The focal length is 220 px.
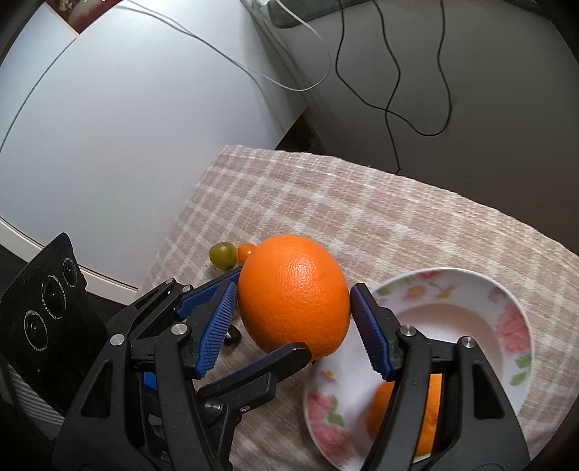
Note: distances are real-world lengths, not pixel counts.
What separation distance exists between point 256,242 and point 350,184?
128 millimetres

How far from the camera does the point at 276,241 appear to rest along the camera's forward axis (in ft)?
0.396

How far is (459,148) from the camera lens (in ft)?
1.230

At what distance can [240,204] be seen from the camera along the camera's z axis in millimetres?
306

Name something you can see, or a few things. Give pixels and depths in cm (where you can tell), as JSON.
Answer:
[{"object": "dark grape", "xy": [233, 337], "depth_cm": 21.0}, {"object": "small orange tomato", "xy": [247, 250]}, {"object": "smaller orange", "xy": [432, 409]}, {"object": "large orange", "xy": [293, 294], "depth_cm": 9.8}, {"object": "green grape", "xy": [222, 254], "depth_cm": 25.1}, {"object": "flowered plate", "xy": [507, 300]}]

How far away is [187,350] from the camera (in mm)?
65

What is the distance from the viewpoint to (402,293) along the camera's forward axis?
0.143 metres

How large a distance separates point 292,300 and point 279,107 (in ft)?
1.745

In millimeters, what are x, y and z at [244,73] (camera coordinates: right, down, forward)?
(-102, -340, 395)

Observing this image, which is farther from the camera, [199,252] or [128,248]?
[128,248]

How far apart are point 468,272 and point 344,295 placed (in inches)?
3.81

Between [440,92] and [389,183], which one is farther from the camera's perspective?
[440,92]

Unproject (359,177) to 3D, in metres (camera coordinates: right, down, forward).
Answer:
(0.077, -0.058, 0.239)

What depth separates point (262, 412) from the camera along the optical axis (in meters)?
0.164

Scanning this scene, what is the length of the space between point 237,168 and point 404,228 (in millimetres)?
269

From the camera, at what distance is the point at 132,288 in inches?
14.56

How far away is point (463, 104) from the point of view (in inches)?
10.86

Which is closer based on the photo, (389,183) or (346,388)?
(346,388)
